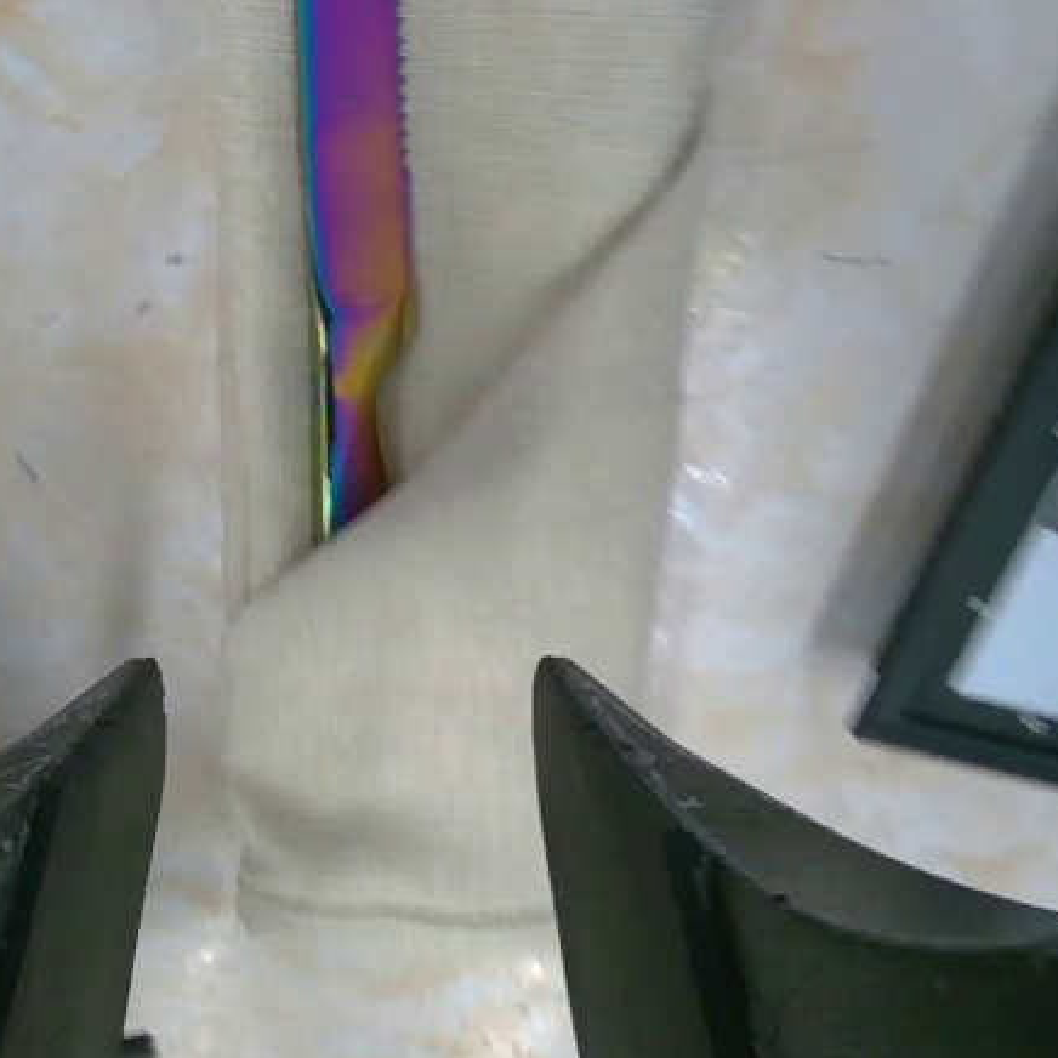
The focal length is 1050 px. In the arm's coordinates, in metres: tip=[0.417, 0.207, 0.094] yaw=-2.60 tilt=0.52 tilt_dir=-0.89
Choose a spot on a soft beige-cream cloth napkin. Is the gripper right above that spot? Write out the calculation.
Soft beige-cream cloth napkin: pixel (486, 576)
Spot straight below the gripper: (379, 526)
Error right in the picture ≈ 0.021 m
Error up in the picture ≈ -0.010 m
Picture right, in the arm's axes = (cos(yaw), sin(yaw)) = (cos(-2.60), sin(-2.60)) = (-0.857, -0.516)
Picture up, in the arm's axes = (-sin(yaw), cos(yaw)) = (0.516, -0.857)
Move = error right × picture right + error up × picture up = 0.021 × (-0.857, -0.516) + (-0.010) × (0.516, -0.857) = (-0.023, -0.002) m
Target = tip + move = (0.417, 0.207) + (-0.023, -0.002) = (0.394, 0.205) m
Length of the move = √((-0.023)² + (-0.002)²) = 0.023 m
Lined up (within 0.02 m)? 0.023 ≥ 0.02, so no
